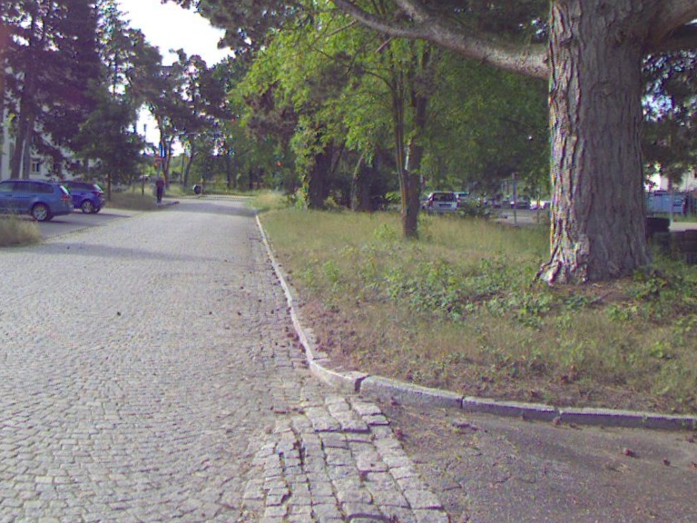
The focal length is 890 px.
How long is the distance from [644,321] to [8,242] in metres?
13.8

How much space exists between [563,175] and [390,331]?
3.17 metres

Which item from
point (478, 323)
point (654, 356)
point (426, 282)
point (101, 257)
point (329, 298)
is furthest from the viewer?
point (101, 257)

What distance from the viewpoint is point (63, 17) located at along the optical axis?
57.4 m

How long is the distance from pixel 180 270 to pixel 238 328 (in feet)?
18.1

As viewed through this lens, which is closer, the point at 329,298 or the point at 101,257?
the point at 329,298

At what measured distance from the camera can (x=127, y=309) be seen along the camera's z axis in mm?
9908

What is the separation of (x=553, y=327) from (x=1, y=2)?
56826mm

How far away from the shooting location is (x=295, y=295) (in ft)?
37.3

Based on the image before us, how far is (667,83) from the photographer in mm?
16217

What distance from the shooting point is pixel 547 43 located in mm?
10101

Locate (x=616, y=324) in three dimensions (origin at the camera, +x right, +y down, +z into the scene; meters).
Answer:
(2.18, 0.48, 8.14)

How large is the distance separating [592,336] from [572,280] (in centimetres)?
203

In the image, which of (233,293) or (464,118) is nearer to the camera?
(233,293)

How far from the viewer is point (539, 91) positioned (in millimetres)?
10210

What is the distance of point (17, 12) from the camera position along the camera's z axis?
2489 inches

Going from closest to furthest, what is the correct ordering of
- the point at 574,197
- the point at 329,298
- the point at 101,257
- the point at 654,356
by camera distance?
the point at 654,356 < the point at 574,197 < the point at 329,298 < the point at 101,257

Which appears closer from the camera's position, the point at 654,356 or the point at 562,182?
the point at 654,356

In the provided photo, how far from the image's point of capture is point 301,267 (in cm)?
1405

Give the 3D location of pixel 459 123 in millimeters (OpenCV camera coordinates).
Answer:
(2817, -3491, 24252)

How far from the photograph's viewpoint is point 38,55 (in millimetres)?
56200

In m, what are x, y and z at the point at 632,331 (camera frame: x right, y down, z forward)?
(2.24, 0.52, 7.93)

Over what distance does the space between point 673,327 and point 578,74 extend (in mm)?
2985
